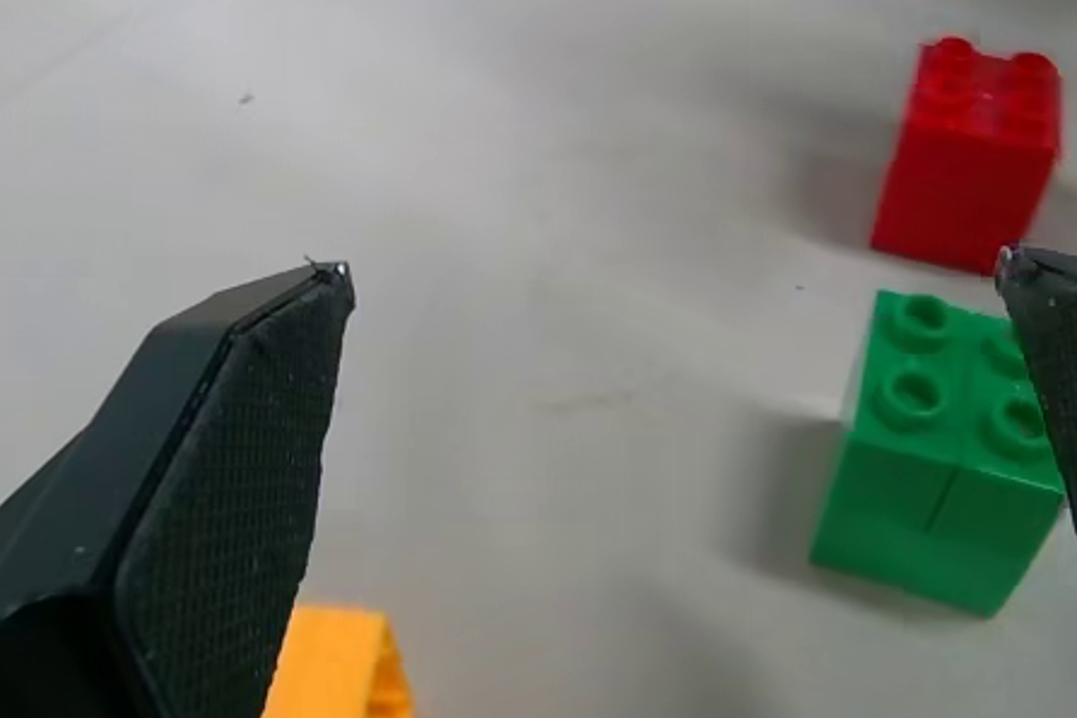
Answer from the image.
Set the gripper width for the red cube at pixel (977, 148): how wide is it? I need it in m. Probably around 0.030 meters.
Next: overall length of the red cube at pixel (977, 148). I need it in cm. Probably 4.8 centimeters.
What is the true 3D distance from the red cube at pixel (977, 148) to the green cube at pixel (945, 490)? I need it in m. My estimate is 0.083 meters.
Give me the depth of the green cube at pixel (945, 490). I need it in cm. I'd estimate 13.9 centimeters.
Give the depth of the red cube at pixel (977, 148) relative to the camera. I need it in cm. It's about 19.5 centimeters away.
